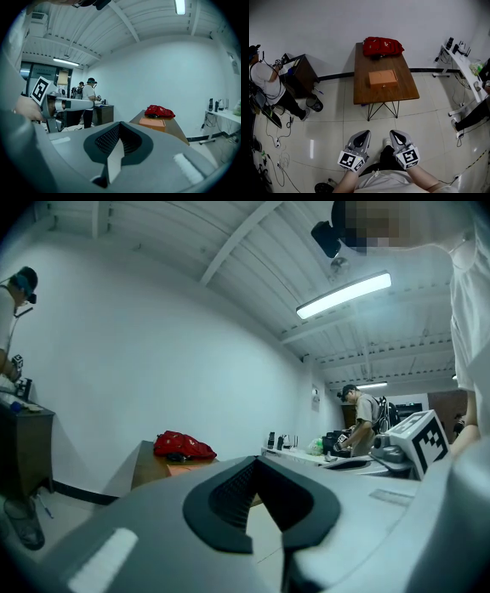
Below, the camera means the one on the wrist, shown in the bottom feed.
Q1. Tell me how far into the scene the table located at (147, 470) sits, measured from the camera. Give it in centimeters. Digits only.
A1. 51.5

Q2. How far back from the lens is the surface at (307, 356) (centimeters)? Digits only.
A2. 281.5

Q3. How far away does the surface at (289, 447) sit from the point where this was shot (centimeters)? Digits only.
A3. 182.3

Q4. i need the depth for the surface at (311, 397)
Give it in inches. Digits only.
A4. 99.0

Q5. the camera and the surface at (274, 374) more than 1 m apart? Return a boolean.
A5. true

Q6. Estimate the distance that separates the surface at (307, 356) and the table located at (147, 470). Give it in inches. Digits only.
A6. 131.0

